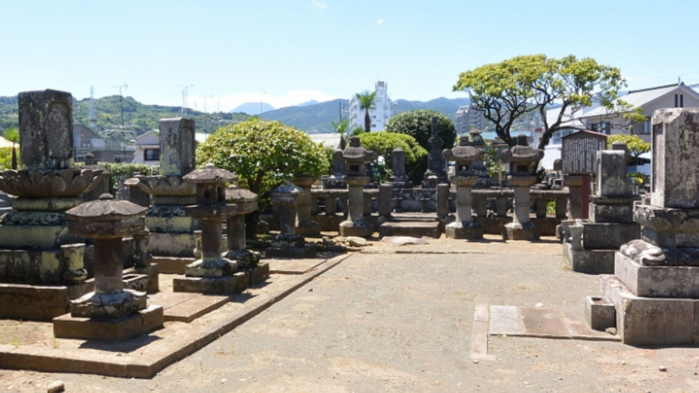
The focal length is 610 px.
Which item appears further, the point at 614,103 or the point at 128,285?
the point at 614,103

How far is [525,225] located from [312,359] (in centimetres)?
1112

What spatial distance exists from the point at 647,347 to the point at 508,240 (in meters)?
9.82

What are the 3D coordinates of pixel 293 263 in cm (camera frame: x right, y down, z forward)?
(-107, 129, 1172)

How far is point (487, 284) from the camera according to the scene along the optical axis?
9766mm

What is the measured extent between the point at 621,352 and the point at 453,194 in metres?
13.2

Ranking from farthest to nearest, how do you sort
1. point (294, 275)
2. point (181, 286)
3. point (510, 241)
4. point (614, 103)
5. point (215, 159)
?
point (614, 103) → point (510, 241) → point (215, 159) → point (294, 275) → point (181, 286)

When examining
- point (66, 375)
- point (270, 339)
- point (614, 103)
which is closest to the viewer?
point (66, 375)

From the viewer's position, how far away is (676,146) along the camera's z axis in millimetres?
6289

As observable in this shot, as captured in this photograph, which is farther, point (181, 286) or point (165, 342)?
point (181, 286)

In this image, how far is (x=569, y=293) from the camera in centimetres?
899

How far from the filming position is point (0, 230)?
7.68 meters

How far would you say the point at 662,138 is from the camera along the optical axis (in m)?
6.43

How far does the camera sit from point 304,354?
612cm

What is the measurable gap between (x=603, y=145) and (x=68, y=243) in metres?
12.4

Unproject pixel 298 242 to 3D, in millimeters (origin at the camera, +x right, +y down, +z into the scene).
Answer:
(-1075, 967, 12875)

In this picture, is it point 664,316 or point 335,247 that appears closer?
point 664,316

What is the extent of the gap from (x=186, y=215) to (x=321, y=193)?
8.75 m

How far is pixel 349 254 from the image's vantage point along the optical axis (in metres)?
13.3

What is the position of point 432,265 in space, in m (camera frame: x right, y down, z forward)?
(1.60, 1.33, 11.70)

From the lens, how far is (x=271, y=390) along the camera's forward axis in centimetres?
515

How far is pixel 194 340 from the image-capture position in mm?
6246

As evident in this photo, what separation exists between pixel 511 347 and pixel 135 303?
13.2ft
